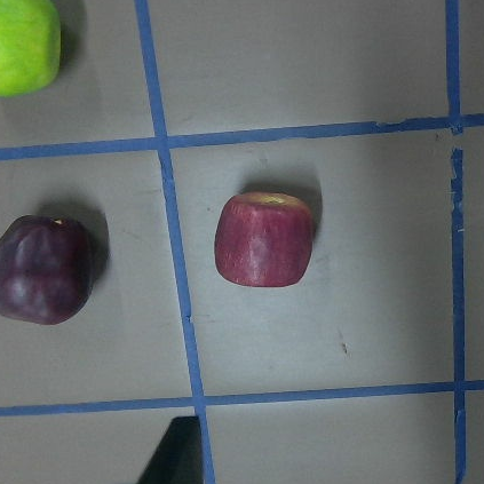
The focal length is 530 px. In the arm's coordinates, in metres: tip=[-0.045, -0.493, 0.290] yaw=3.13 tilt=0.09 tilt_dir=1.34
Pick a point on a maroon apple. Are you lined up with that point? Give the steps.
Maroon apple: pixel (40, 270)
Where the gripper would land: (343, 230)
Gap right in the image ≈ -0.230 m
Gap up in the image ≈ -0.016 m
Image right, in the arm's axes = (cos(yaw), sin(yaw)) = (cos(3.13), sin(3.13)) = (-1.000, 0.012)
Image up, in the arm's axes = (-sin(yaw), cos(yaw)) = (-0.012, -1.000)
Move = gap right × image right + gap up × image up = -0.230 × (-1.000, 0.012) + (-0.016) × (-0.012, -1.000) = (0.230, 0.013) m
New position = tip + move = (-0.045, -0.493) + (0.230, 0.013) = (0.185, -0.480) m
Length of the move = √(0.230² + 0.013²) = 0.230 m
Lined up (within 0.02 m)? 0.230 ≥ 0.02, so no
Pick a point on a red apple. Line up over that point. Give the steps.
Red apple: pixel (264, 240)
Where the gripper would land: (343, 230)
Gap right in the image ≈ -0.058 m
Gap up in the image ≈ 0.007 m
Image right, in the arm's axes = (cos(yaw), sin(yaw)) = (cos(3.13), sin(3.13)) = (-1.000, 0.012)
Image up, in the arm's axes = (-sin(yaw), cos(yaw)) = (-0.012, -1.000)
Move = gap right × image right + gap up × image up = -0.058 × (-1.000, 0.012) + 0.007 × (-0.012, -1.000) = (0.058, -0.008) m
New position = tip + move = (-0.045, -0.493) + (0.058, -0.008) = (0.013, -0.501) m
Length of the move = √(0.058² + (-0.008)²) = 0.059 m
Already lined up (within 0.02 m)? 0.059 ≥ 0.02, so no
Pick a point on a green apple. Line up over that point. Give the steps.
Green apple: pixel (6, 36)
Where the gripper would land: (343, 230)
Gap right in the image ≈ -0.225 m
Gap up in the image ≈ 0.150 m
Image right, in the arm's axes = (cos(yaw), sin(yaw)) = (cos(3.13), sin(3.13)) = (-1.000, 0.012)
Image up, in the arm's axes = (-sin(yaw), cos(yaw)) = (-0.012, -1.000)
Move = gap right × image right + gap up × image up = -0.225 × (-1.000, 0.012) + 0.150 × (-0.012, -1.000) = (0.223, -0.153) m
New position = tip + move = (-0.045, -0.493) + (0.223, -0.153) = (0.178, -0.646) m
Length of the move = √(0.223² + (-0.153)²) = 0.270 m
Already lined up (within 0.02 m)? 0.270 ≥ 0.02, so no
